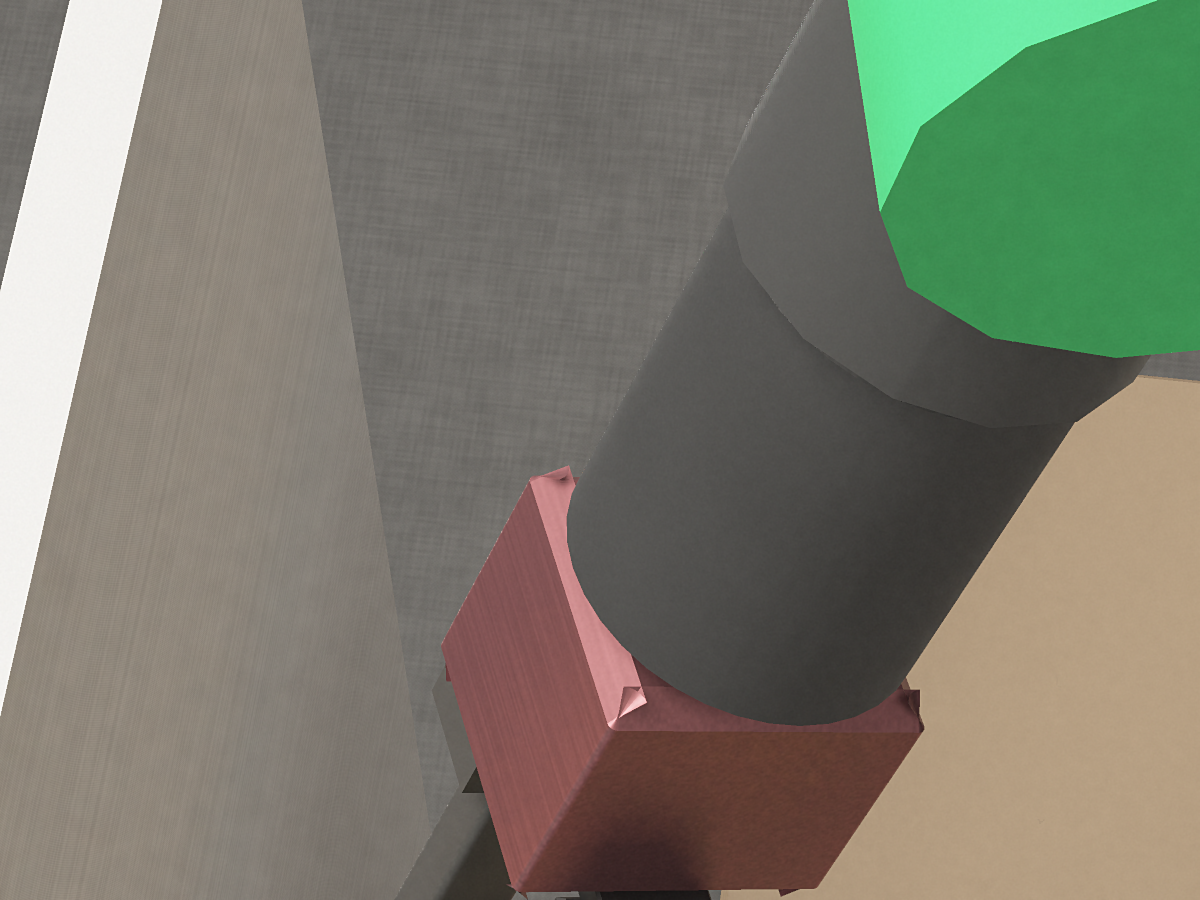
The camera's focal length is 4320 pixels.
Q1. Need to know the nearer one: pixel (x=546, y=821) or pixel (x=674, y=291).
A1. pixel (x=546, y=821)

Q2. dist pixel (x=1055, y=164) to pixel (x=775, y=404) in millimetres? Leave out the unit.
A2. 80

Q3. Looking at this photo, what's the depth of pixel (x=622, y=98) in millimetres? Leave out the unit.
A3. 2165

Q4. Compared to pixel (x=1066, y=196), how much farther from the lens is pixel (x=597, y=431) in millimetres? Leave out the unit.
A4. 1540

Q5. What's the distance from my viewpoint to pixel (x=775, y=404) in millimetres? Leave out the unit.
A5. 593

